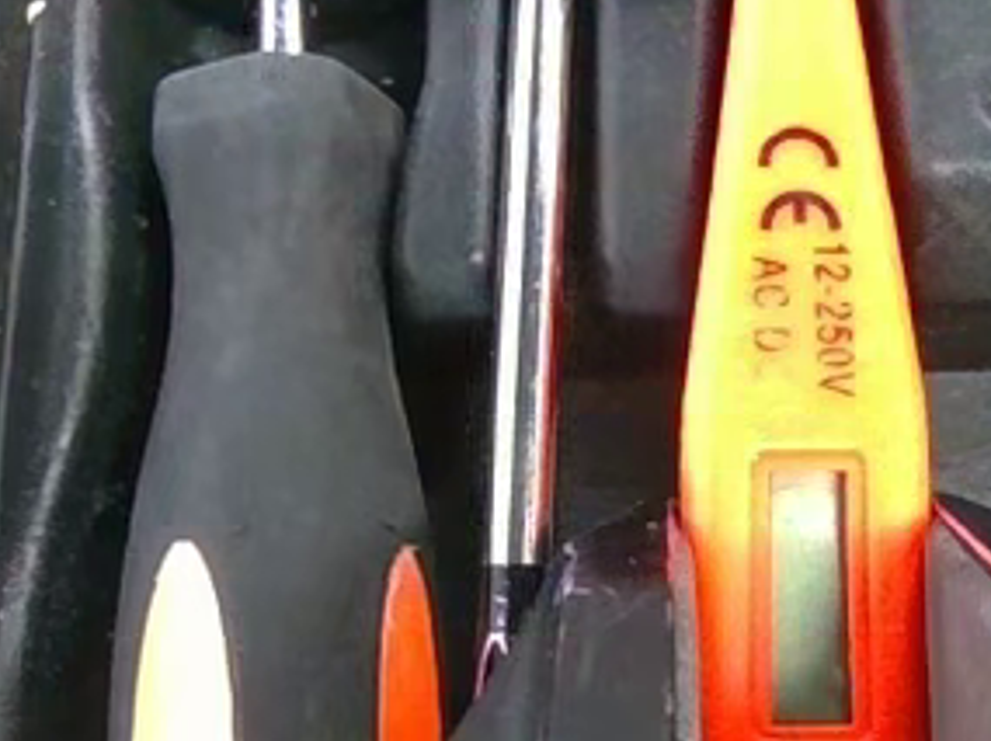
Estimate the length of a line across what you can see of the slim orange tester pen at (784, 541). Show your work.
True size ≈ 1.6 cm
Edge pixels: (686, 544), (923, 539)
Apparent size = √((923 - 686)² + (544 - 539)²) = 237 px
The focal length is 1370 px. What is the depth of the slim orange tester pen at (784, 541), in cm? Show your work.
Distance = focal length × true size / apparent size = 1370 × 1.6 / 237 = 9.2 cm
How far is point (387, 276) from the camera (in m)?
0.10
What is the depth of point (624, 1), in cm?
10.5
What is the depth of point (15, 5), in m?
0.10
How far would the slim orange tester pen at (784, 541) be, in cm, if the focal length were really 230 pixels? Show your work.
Distance = focal length × true size / apparent size = 230 × 1.6 / 237 = 1.6 cm
